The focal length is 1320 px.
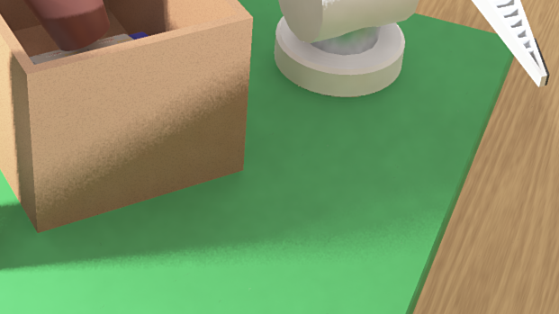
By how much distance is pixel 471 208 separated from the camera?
227.1cm

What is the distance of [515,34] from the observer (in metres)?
0.990

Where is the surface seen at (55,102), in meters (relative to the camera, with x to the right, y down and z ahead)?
(-0.180, -0.044, 1.062)

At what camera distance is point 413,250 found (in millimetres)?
1153

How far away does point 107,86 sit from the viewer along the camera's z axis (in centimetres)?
107.9

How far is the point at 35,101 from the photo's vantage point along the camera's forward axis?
1.051 m

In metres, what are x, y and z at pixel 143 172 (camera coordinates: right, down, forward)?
(-0.119, 0.013, 1.159)

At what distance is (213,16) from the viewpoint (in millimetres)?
1161

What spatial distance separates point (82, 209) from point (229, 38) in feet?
0.648

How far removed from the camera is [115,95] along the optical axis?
108.9cm

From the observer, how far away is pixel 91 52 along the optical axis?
1.058 m

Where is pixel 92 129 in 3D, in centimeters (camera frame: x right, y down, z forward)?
(-15.6, -2.3, 109.9)

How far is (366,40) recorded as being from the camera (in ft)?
4.304
